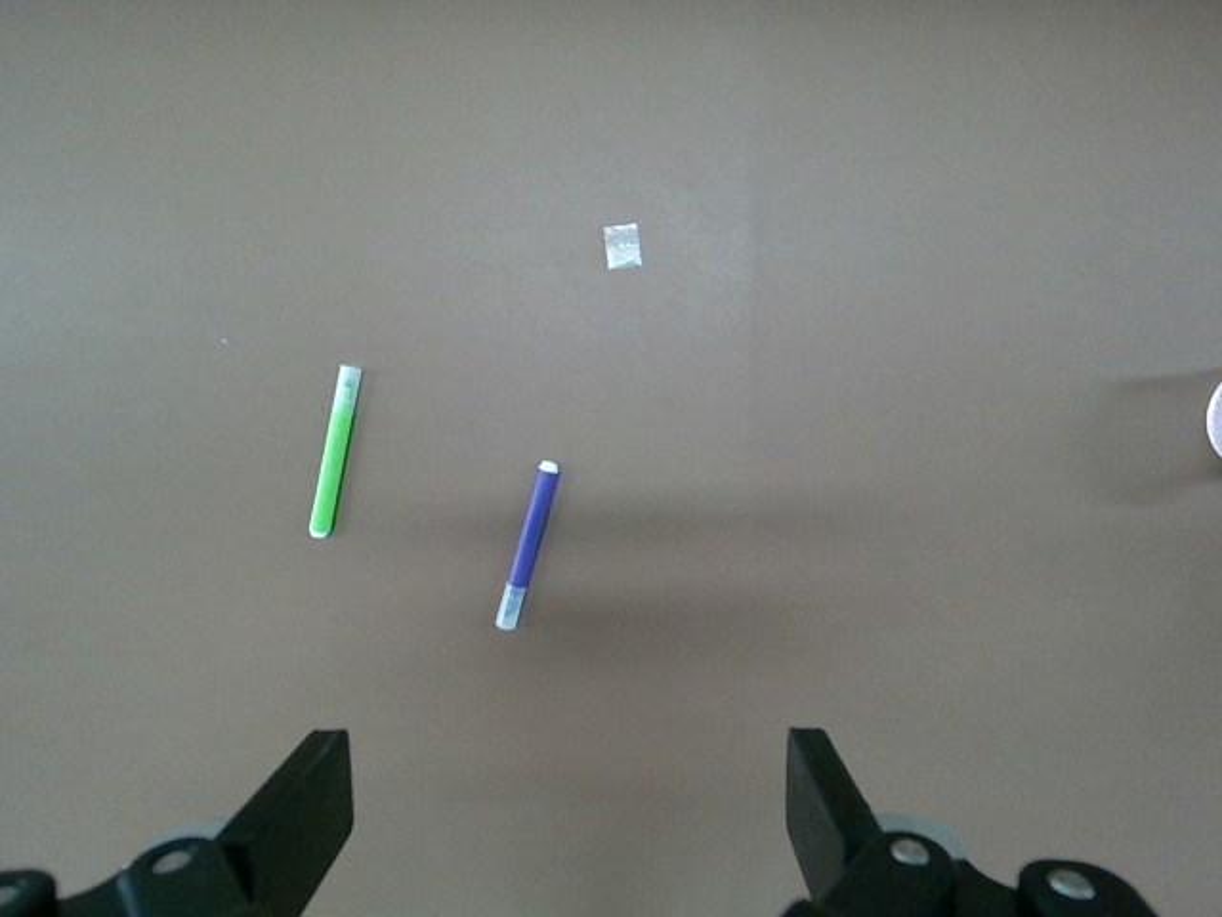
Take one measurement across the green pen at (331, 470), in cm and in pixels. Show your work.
Real span: about 13.1 cm
Endpoints: (318, 538), (351, 367)
Span in pixels = sqrt((351 - 318)^2 + (538 - 367)^2) = 174 px
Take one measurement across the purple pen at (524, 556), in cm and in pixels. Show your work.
Real span: about 13.6 cm
Endpoints: (504, 629), (552, 460)
Span in pixels = sqrt((552 - 504)^2 + (629 - 460)^2) = 176 px
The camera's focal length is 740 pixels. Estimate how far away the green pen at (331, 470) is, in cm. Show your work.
Depth = focal length * real span / span in pixels = 740 * 13.1 / 174 = 55.7 cm
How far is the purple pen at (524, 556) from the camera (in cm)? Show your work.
Depth = focal length * real span / span in pixels = 740 * 13.6 / 176 = 57.2 cm
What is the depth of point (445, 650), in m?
0.573
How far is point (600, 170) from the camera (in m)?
0.520
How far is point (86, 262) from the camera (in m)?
0.544
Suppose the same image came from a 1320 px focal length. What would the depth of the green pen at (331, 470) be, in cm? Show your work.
Depth = focal length * real span / span in pixels = 1320 * 13.1 / 174 = 99.4 cm
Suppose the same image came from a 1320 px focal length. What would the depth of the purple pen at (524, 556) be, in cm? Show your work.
Depth = focal length * real span / span in pixels = 1320 * 13.6 / 176 = 102.0 cm
